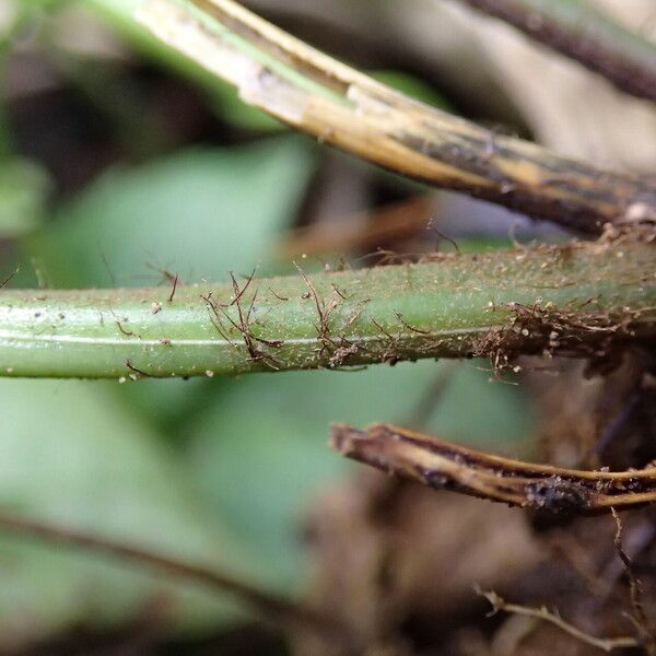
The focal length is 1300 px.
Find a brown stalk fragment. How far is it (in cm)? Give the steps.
Location: (557, 622)
Edge pixels: (476, 592), (635, 646)
Apparent size = sqrt((635 - 476)**2 + (646 - 592)**2) = 168 px
Real size ~ 1.2 cm
Depth = focal length * real size / apparent size = 1300 * 1.2 / 168 = 9.3 cm
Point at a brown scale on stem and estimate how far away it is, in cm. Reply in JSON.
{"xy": [242, 323], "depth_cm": 7.8}
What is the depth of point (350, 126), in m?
0.092
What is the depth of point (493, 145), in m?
0.092
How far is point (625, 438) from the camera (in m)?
0.094
